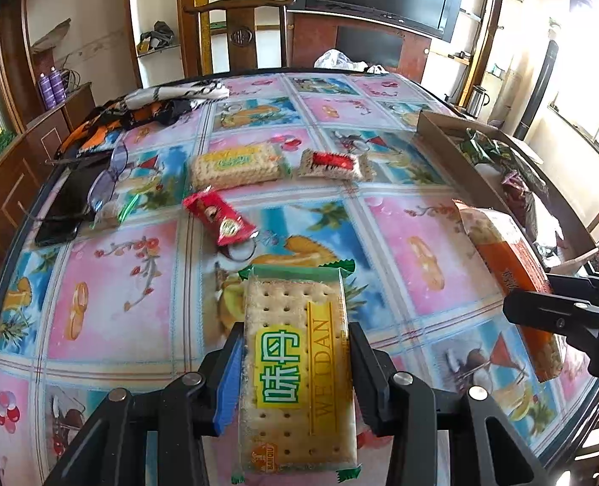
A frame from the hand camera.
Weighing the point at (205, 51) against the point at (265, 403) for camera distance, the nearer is the point at (265, 403).
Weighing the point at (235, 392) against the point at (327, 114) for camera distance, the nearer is the point at (235, 392).
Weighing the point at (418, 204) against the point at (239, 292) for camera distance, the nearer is the point at (239, 292).
